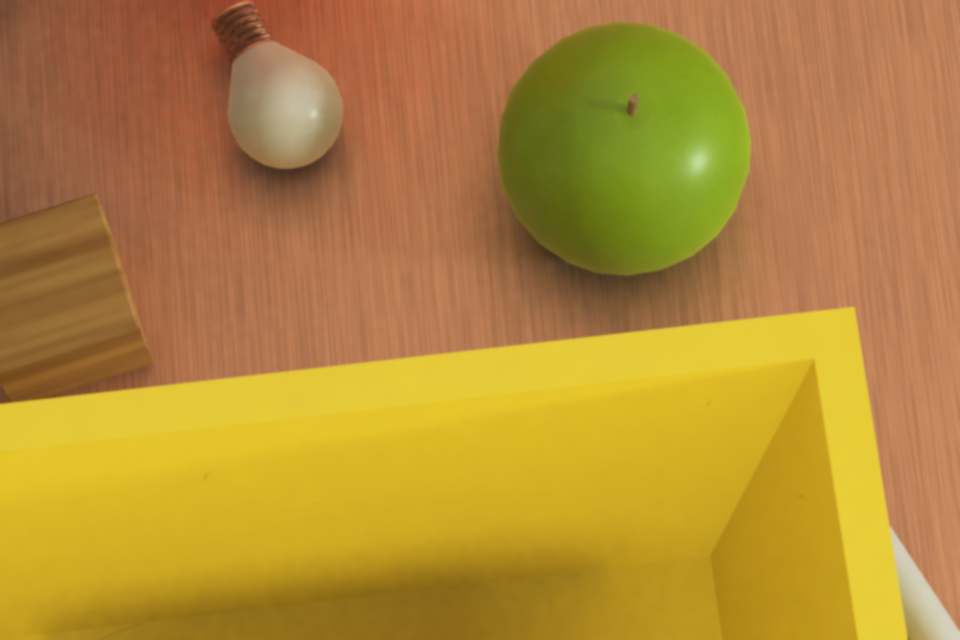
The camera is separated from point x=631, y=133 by seventy-four centimetres.
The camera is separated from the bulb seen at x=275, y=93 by seventy-eight centimetres.
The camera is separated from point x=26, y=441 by fifty-six centimetres.
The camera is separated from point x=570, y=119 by seventy-five centimetres.
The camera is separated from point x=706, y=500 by seventy centimetres.
